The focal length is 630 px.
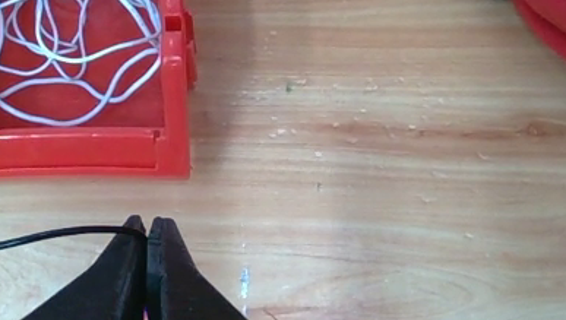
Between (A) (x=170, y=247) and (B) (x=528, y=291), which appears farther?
(B) (x=528, y=291)

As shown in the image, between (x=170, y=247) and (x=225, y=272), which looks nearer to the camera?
(x=170, y=247)

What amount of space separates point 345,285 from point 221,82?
0.399 ft

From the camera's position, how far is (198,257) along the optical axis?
0.316 meters

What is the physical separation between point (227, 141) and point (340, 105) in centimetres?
6.1

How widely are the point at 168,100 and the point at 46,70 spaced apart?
9.8 cm

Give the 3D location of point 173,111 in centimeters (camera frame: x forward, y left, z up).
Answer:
(27.0, 4.8, 2.1)

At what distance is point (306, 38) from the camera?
34.2 centimetres

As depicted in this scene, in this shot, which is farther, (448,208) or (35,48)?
(448,208)

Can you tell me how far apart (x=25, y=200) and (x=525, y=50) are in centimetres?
27.2

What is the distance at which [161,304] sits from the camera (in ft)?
0.291

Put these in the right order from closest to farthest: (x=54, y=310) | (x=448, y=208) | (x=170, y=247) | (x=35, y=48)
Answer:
(x=54, y=310) < (x=170, y=247) < (x=35, y=48) < (x=448, y=208)

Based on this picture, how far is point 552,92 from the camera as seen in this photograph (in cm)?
34.3

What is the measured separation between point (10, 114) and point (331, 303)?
0.189 m

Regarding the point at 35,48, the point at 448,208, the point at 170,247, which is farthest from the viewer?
the point at 448,208

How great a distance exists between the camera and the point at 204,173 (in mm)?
325

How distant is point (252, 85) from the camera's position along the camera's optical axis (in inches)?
13.20

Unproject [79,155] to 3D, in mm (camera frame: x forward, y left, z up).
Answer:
(284, 96, 2)

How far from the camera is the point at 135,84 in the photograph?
0.302m

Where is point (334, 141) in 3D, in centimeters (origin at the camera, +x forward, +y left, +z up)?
(33.2, -2.5, 1.0)

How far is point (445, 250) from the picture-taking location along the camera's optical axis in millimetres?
324

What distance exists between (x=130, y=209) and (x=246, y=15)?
122mm

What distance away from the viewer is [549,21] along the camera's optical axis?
30.4 centimetres
